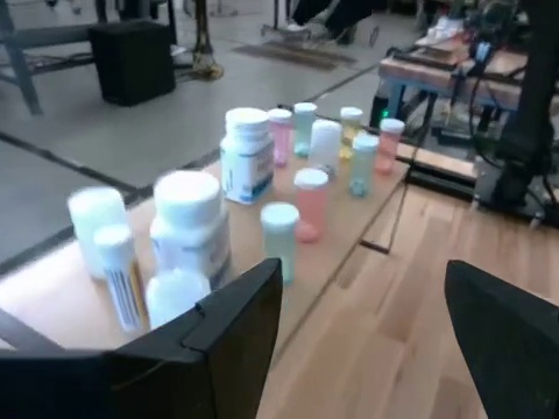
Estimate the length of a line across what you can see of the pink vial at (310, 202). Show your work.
True span: about 6.4 cm
Edge pixels: (310, 169), (310, 241)
Span in pixels = 241 - 169 = 72 px
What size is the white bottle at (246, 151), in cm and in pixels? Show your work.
True span: about 8.8 cm
Edge pixels: (246, 108), (246, 203)
Span in pixels = 203 - 108 = 95 px
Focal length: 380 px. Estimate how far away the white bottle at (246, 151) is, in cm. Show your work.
Depth = focal length * true span / span in pixels = 380 * 8.8 / 95 = 35.2 cm
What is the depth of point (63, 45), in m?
3.27
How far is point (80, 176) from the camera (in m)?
2.12
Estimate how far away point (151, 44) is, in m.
3.00
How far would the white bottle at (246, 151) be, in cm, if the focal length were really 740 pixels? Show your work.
Depth = focal length * true span / span in pixels = 740 * 8.8 / 95 = 68.5 cm
